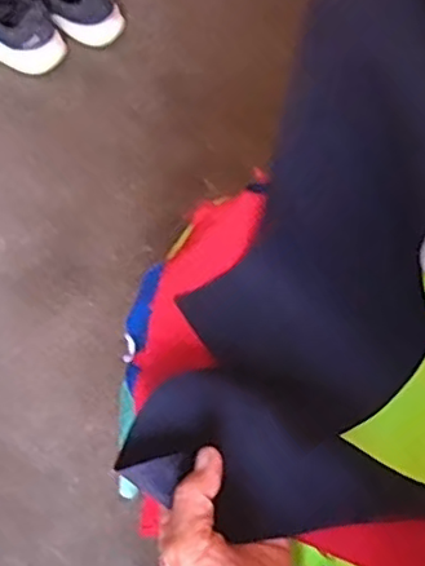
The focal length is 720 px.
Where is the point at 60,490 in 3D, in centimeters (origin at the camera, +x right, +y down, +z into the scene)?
(-18.2, 24.8, 86.3)

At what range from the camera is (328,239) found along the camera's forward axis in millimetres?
437

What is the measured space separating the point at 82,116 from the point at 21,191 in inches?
6.90

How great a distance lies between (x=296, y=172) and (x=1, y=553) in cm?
61.4

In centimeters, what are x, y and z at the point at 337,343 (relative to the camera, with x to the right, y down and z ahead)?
(7.4, 3.5, 41.9)

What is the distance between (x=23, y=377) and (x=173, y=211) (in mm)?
327

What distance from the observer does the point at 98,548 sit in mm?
828

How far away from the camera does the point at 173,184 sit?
1.116 m

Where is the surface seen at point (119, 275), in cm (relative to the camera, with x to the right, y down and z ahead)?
(-12.9, -0.8, 103.2)

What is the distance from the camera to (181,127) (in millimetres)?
1177

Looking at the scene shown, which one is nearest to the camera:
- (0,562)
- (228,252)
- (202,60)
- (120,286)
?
(228,252)

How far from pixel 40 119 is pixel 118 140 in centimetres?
13.2

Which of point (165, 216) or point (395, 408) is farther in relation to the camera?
point (165, 216)

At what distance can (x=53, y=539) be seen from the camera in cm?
83.3

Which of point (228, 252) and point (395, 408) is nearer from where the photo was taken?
point (395, 408)

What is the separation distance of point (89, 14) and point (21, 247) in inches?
17.09

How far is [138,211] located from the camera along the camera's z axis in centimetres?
109.5

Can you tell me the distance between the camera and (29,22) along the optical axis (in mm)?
1206

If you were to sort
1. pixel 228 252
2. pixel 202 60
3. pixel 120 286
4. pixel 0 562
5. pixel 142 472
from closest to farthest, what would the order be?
pixel 142 472, pixel 228 252, pixel 0 562, pixel 120 286, pixel 202 60

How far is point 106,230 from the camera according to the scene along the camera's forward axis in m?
1.078

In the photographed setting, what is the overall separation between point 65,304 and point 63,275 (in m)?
0.048

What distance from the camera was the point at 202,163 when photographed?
3.710ft

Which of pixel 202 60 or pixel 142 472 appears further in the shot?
pixel 202 60
